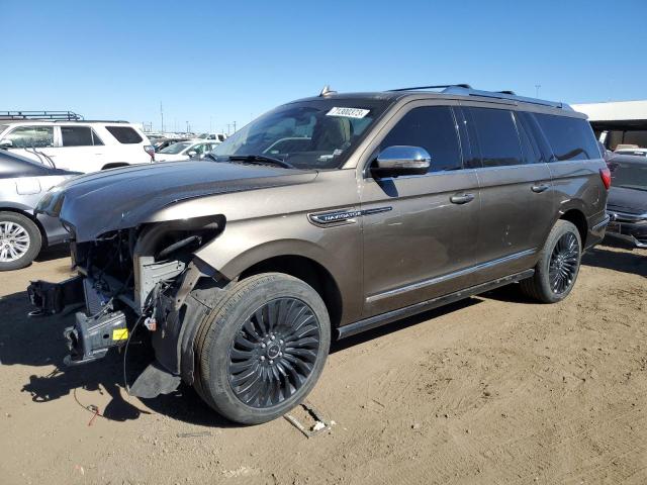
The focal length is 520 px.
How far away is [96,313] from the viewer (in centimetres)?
294

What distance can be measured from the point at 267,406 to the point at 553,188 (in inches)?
133

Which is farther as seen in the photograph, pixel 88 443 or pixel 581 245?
pixel 581 245

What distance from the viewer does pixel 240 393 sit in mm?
2904

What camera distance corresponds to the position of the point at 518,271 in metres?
4.73

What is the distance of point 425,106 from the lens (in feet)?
12.7

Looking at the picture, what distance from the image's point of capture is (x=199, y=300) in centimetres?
275

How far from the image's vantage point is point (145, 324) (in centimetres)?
270

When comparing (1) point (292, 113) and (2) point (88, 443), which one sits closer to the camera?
(2) point (88, 443)

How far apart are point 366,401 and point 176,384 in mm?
1234

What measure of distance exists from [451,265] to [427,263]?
314 mm

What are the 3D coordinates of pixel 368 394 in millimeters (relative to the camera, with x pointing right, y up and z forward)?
(297, -1004, 3430)

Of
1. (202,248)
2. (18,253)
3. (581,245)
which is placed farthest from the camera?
(18,253)

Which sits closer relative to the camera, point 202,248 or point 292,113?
point 202,248

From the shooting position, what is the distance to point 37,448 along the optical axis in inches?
111

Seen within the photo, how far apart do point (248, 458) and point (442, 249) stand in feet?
6.52

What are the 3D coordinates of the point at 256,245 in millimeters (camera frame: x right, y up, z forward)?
(-363, -14, 2805)

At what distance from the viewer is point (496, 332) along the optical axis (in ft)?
14.9

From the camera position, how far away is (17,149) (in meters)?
9.53

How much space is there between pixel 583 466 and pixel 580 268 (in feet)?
16.4

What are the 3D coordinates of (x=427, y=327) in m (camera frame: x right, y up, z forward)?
(0.92, -0.75, 4.59)

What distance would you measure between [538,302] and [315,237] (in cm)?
331

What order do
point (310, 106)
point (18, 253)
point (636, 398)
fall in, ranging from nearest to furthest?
1. point (636, 398)
2. point (310, 106)
3. point (18, 253)
